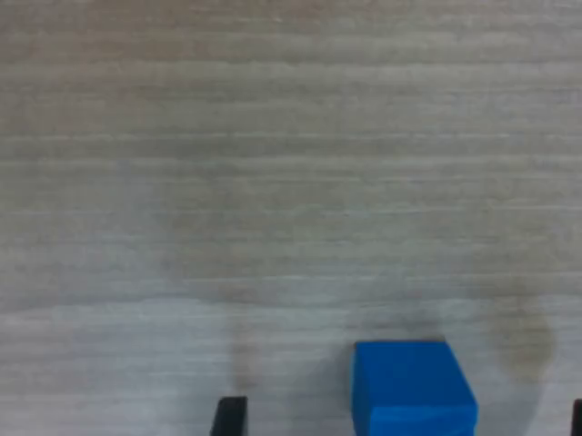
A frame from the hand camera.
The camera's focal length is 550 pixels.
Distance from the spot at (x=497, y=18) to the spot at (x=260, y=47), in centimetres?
I get 5.1 centimetres.

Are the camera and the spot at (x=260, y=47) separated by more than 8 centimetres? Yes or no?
Yes

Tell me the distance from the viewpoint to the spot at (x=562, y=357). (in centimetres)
15.5 centimetres, roughly.

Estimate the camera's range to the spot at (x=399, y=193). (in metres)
The camera is 0.134 metres from the spot at (x=399, y=193).

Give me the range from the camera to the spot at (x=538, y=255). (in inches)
The spot at (x=538, y=255) sits about 5.6 inches away.

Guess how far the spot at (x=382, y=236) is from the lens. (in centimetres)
Maybe 13.9 centimetres.

